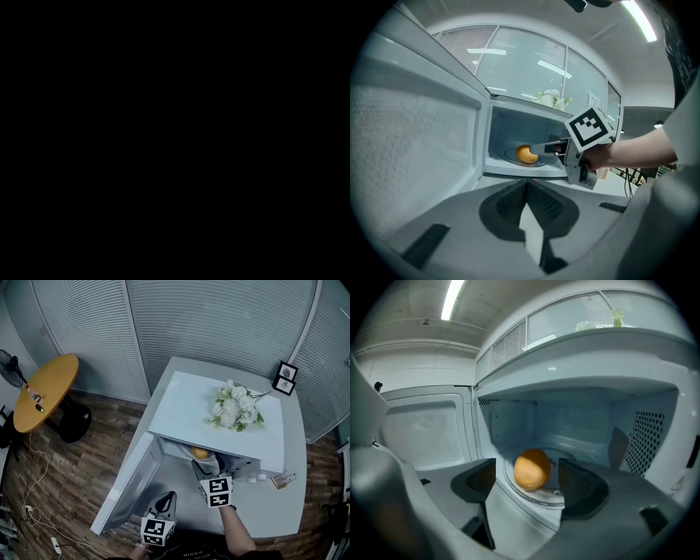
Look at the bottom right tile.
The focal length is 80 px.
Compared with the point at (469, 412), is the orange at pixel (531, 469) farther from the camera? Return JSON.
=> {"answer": false}
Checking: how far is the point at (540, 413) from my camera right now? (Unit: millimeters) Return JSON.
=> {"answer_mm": 361}
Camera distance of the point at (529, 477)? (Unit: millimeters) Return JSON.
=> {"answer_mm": 112}
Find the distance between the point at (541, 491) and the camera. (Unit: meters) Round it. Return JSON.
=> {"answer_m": 0.12}
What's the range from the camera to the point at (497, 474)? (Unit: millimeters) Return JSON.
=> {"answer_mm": 164}
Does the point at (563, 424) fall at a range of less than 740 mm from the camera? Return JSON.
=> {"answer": true}
